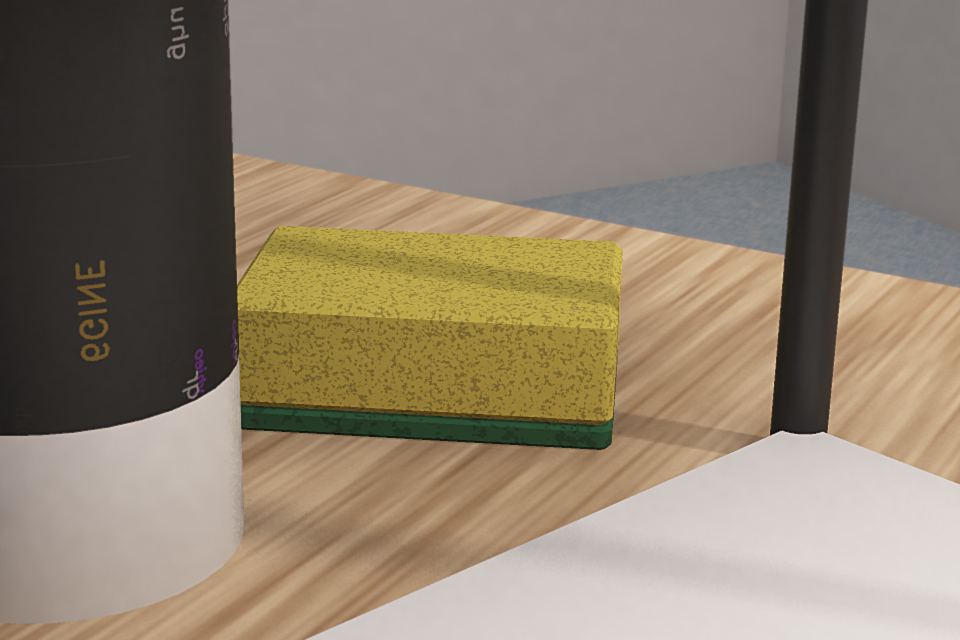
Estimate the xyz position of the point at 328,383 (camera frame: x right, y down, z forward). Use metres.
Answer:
(-0.036, 0.015, 0.432)

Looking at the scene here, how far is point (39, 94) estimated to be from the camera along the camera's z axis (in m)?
0.317

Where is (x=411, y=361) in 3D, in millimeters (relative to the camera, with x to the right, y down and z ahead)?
(-16, 10, 428)

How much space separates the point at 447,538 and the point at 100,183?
113 millimetres

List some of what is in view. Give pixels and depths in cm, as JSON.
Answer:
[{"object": "sponge", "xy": [431, 337], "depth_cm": 42.5}]

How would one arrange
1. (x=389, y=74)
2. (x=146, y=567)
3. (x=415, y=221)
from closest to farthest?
(x=146, y=567) < (x=415, y=221) < (x=389, y=74)

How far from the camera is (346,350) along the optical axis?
1.405ft

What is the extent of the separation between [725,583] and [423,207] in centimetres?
27.7

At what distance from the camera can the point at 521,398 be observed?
16.86 inches

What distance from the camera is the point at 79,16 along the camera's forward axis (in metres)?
0.314

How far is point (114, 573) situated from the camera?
354 millimetres

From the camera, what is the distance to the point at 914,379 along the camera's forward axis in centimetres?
47.6

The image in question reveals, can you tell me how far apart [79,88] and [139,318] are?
0.150 ft

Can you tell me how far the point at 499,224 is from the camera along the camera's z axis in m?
0.593

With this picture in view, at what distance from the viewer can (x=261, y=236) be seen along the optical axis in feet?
1.894

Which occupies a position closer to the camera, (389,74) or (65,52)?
(65,52)

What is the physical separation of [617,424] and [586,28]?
10.494 feet

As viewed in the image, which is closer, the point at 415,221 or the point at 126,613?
the point at 126,613
